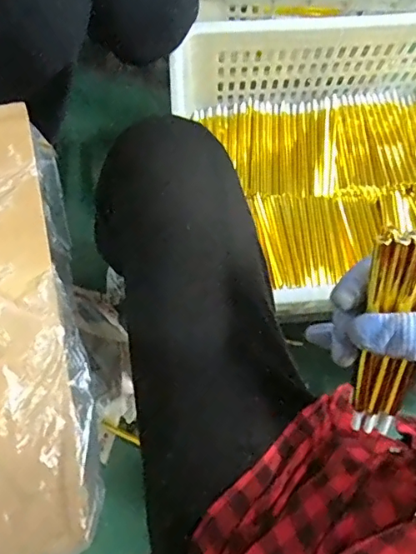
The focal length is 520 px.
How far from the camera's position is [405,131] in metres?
0.795

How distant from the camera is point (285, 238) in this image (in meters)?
0.744

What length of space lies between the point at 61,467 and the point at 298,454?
183mm

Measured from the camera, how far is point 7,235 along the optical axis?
0.434 m

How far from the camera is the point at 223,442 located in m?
0.428

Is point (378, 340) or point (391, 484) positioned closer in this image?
point (378, 340)

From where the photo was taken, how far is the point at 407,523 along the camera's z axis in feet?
1.197

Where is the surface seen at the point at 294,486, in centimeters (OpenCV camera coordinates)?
(6.7, 15.7, 42.6)

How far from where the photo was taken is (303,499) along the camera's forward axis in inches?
16.43

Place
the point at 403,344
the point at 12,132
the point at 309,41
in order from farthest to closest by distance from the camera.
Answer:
the point at 309,41
the point at 12,132
the point at 403,344

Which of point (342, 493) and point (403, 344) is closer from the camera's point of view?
point (403, 344)

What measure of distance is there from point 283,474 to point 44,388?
196mm

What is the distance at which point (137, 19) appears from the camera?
0.537m

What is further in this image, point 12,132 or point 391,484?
point 12,132

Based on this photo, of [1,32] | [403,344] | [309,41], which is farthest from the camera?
[309,41]

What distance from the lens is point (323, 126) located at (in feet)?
2.502

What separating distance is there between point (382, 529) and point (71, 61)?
508 mm

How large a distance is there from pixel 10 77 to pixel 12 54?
1.05 inches

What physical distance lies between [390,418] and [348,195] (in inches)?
18.25

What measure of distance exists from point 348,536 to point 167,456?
0.157 m

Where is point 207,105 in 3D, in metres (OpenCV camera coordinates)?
(-0.001, -0.270, 0.777)

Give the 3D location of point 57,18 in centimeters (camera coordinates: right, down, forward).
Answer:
(-15.8, -27.2, 50.9)

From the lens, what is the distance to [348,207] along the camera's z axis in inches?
30.64
